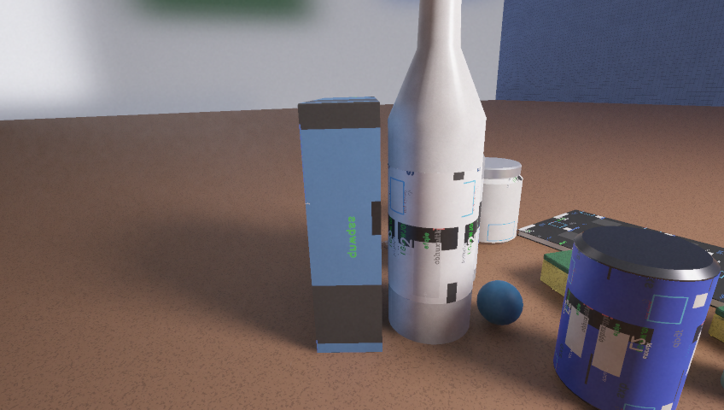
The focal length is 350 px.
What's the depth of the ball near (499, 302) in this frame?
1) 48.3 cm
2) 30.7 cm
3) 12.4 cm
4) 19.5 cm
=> 2
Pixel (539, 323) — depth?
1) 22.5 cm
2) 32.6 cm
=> 2
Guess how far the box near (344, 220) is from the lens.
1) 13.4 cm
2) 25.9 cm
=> 2
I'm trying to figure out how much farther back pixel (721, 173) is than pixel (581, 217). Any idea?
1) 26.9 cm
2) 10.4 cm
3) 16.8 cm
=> 1
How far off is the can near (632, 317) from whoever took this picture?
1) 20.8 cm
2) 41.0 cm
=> 1
